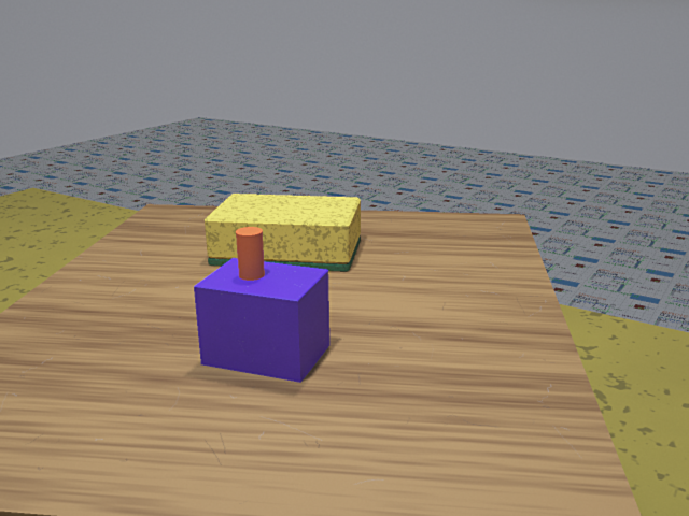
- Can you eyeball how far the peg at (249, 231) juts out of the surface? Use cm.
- roughly 3 cm
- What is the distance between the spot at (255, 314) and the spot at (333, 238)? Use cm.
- roughly 15 cm
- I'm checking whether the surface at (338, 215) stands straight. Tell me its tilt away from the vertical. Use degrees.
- roughly 90 deg
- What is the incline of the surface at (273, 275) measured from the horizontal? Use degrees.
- roughly 0 deg
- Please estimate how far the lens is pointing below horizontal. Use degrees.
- roughly 21 deg
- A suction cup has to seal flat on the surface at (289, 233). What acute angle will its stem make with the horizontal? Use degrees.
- roughly 0 deg
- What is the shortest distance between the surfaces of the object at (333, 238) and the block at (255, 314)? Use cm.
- roughly 10 cm
